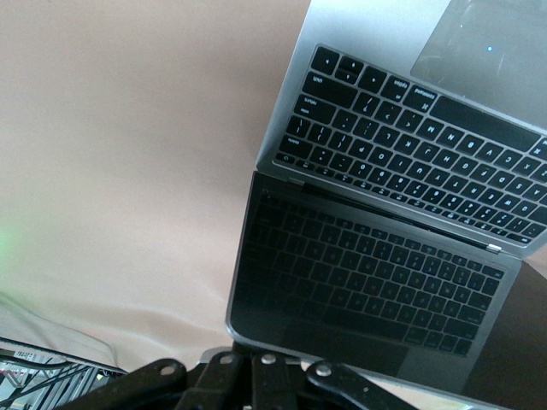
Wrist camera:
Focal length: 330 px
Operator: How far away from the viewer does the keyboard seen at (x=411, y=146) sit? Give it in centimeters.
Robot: ~27.6cm.
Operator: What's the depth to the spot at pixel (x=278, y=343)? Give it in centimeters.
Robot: ~16.5cm.
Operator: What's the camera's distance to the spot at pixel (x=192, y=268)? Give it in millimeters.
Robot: ~405mm.
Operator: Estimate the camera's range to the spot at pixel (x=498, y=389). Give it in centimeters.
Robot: ~20.0cm.
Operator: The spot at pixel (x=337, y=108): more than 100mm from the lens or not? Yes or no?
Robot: Yes.
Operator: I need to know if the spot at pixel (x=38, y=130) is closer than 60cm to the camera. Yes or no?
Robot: Yes.
